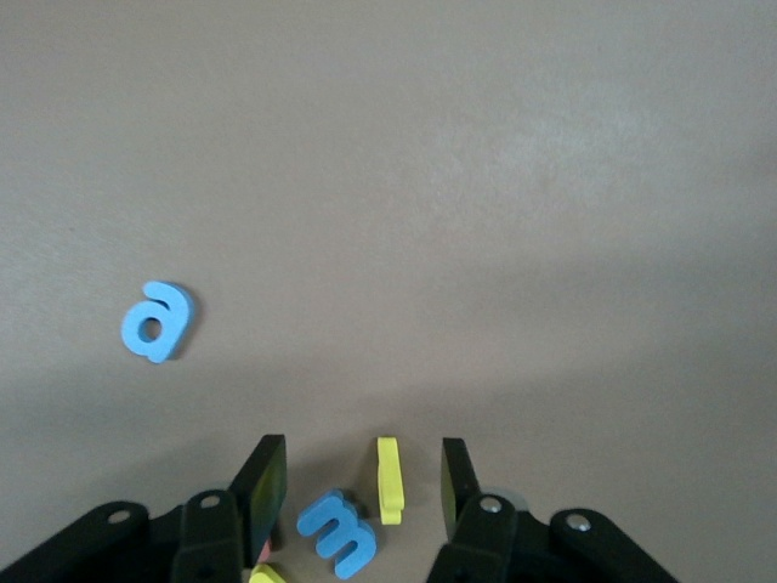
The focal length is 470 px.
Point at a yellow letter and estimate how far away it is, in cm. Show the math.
Pixel: (389, 482)
Endpoints: (386, 436), (393, 525)
Size in pixels = sqrt((393 - 386)^2 + (525 - 436)^2) = 89 px
Real size ≈ 3.8 cm
Depth = focal length * real size / size in pixels = 470 * 3.8 / 89 = 20.1 cm
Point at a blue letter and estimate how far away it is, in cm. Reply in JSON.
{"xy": [339, 531], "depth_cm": 21.5}
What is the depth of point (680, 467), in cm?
23.6
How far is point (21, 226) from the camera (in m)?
0.20
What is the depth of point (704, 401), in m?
0.24
